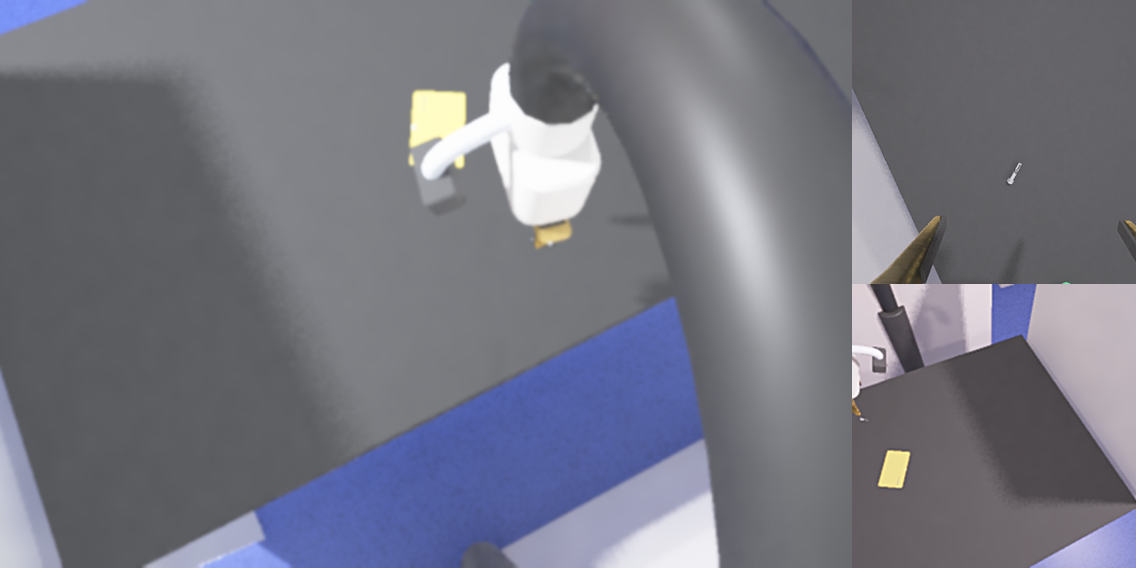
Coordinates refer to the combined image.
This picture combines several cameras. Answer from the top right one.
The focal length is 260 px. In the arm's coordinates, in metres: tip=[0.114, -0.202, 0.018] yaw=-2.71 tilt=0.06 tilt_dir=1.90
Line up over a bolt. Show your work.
Bolt: at (1014, 174)
Going straight down, the gripper lands at: (1023, 136)
Offset right in the image ≈ -0.006 m
Offset up in the image ≈ -0.032 m
Image right, in the arm's axes = (cos(yaw), sin(yaw)) = (cos(-2.71), sin(-2.71)) = (-0.908, -0.418)
Image up, in the arm's axes = (-sin(yaw), cos(yaw)) = (0.418, -0.908)
Move = offset right × image right + offset up × image up = -0.006 × (-0.908, -0.418) + (-0.032) × (0.418, -0.908) = (-0.008, 0.032) m
Goal = tip + move = (0.114, -0.202) + (-0.008, 0.032) = (0.106, -0.170) m
Distance to move = √((-0.008)² + 0.032²) = 0.033 m
Lined up before the move (within 0.02 m)? 0.033 ≥ 0.02, so no
